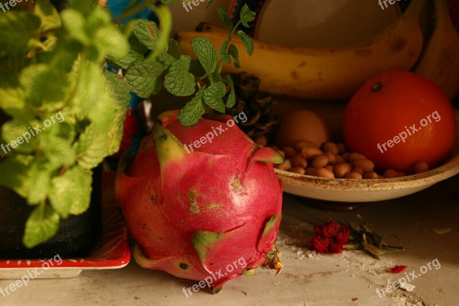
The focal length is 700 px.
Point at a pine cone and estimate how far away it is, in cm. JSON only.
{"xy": [252, 105], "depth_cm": 58.3}
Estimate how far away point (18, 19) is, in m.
0.37
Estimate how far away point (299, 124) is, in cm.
59.4
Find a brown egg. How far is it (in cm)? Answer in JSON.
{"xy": [302, 128], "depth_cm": 59.2}
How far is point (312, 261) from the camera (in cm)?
52.2
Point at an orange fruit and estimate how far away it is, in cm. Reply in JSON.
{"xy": [400, 121], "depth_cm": 55.2}
